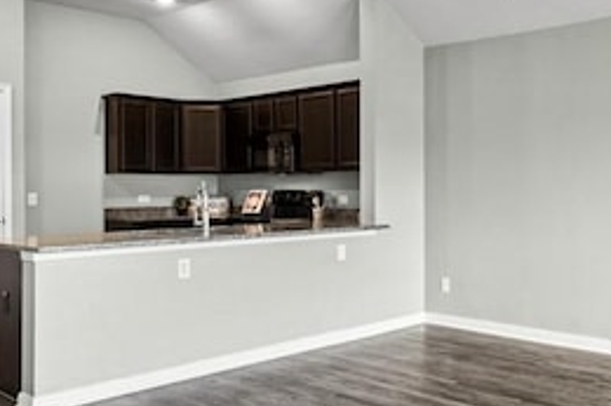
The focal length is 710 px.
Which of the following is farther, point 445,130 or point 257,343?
point 445,130

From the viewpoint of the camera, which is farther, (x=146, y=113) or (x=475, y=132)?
(x=146, y=113)

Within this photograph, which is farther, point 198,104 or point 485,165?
point 198,104

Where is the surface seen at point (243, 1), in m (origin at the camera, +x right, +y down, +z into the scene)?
(-0.54, -1.97, 7.18)

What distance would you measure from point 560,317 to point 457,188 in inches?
58.7

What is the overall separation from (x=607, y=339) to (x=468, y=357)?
1096 millimetres

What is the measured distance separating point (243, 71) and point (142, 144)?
1.38 meters

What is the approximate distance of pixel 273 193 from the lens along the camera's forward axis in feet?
27.4

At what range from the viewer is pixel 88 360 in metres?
4.55

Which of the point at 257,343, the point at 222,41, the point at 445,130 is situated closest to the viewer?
the point at 257,343

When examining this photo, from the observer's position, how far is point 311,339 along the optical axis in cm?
557

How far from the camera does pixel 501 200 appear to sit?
585cm

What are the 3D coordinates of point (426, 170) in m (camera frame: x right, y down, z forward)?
(1.15, -0.30, 6.48)

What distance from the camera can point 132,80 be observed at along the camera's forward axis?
846cm

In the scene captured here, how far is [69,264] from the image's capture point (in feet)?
14.7

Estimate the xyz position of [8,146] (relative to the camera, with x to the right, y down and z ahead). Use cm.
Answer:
(-247, -49, 684)

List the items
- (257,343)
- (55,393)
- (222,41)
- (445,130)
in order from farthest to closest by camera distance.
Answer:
(222,41), (445,130), (257,343), (55,393)

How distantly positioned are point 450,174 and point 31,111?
4246 mm

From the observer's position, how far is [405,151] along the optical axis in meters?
6.33

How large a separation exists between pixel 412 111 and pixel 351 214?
1497 mm

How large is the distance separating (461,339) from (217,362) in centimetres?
199

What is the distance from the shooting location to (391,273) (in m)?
6.18

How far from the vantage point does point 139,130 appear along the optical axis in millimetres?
8332
